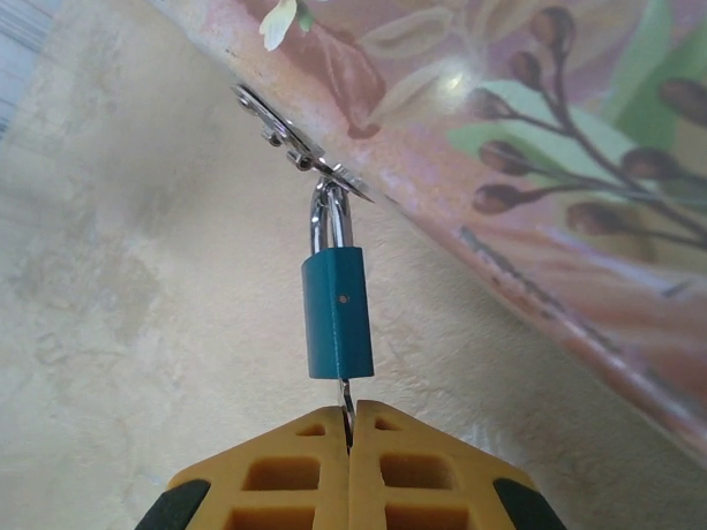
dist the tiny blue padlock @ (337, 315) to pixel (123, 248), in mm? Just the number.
223
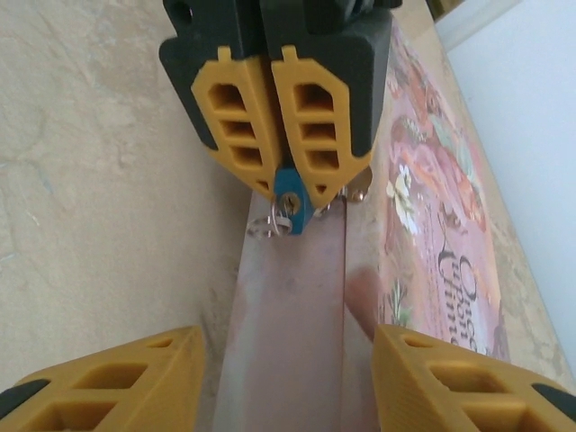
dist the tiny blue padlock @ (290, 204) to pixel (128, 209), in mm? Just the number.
124
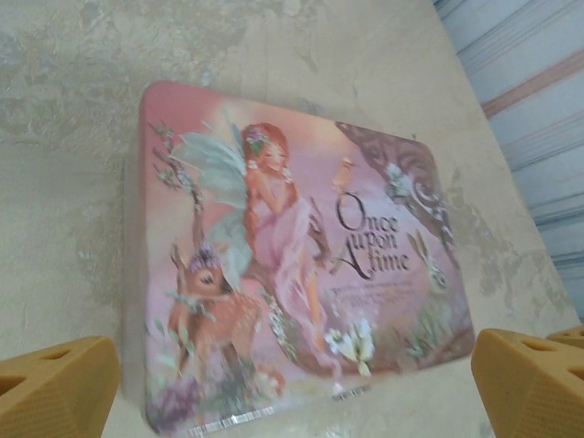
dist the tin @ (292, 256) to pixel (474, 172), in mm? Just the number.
412
